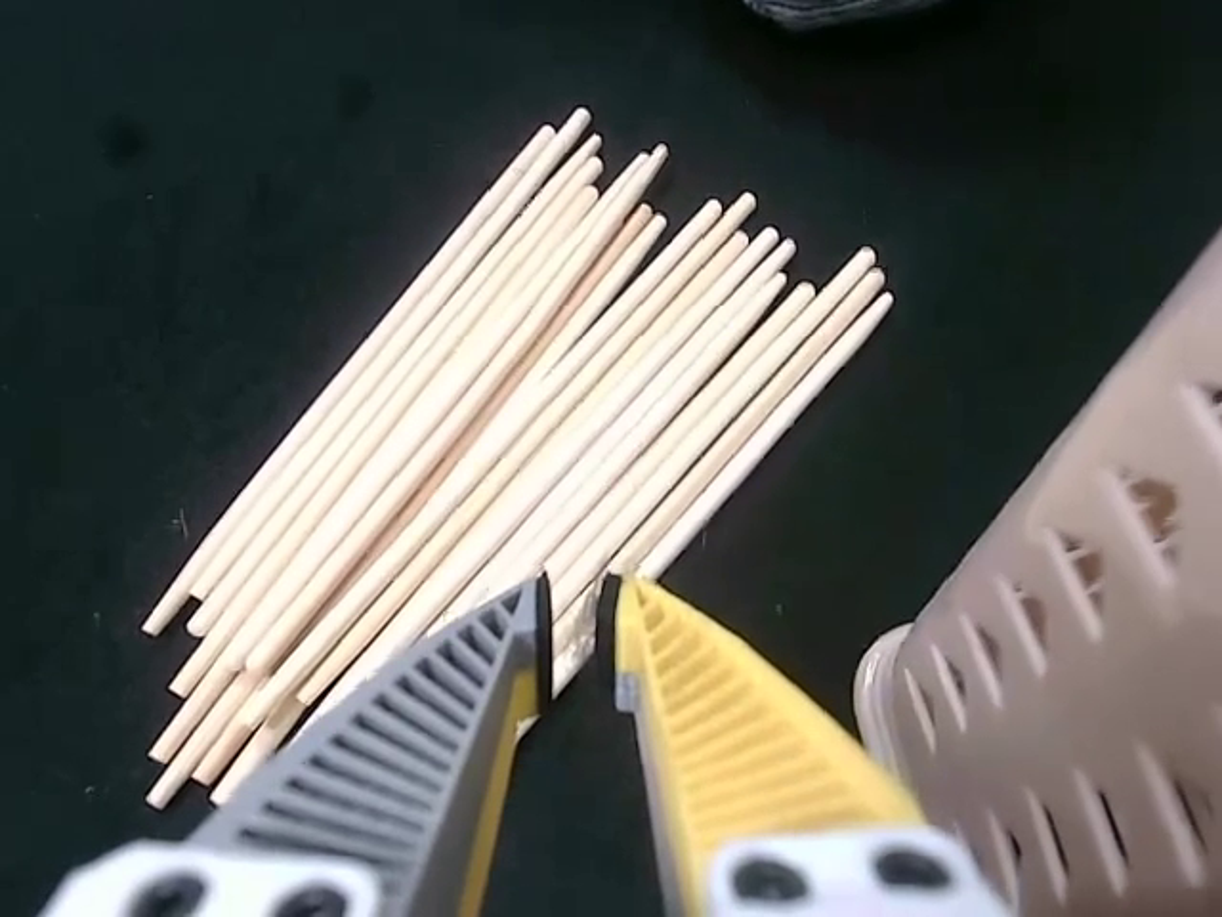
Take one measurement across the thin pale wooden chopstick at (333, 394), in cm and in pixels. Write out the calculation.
True span ≈ 19.5 cm
Endpoints: (146, 631), (545, 127)
Span in the image = √((545 − 146)² + (631 − 127)²) = 643 px
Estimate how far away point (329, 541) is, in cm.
21.3
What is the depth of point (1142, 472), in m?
0.103
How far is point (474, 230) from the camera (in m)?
0.270
